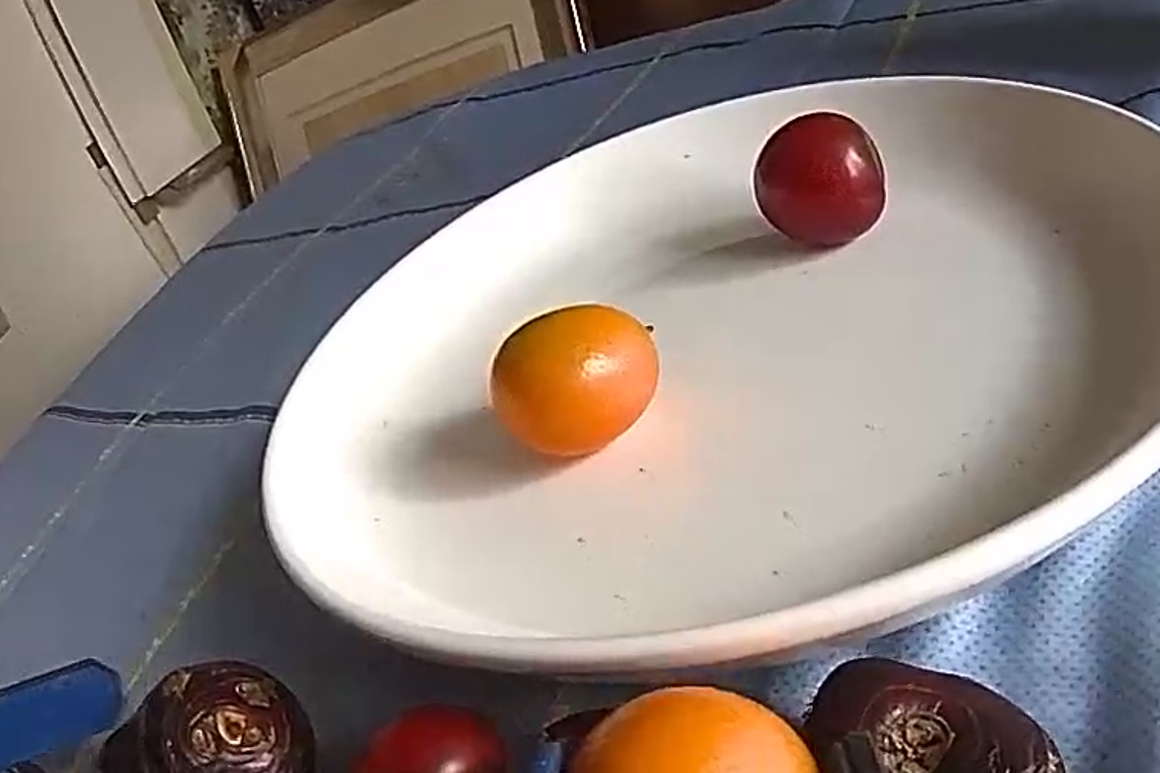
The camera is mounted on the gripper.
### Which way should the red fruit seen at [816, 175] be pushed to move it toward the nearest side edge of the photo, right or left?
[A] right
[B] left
[A]

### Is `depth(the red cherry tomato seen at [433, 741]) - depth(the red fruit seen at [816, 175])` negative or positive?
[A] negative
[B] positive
[A]

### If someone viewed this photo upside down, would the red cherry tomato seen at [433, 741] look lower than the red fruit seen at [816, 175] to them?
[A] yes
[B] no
[B]

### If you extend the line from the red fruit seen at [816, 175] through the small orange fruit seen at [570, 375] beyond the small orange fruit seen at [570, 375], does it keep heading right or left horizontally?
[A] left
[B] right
[A]

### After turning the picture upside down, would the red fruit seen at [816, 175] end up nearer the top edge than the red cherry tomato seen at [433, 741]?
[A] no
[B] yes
[A]

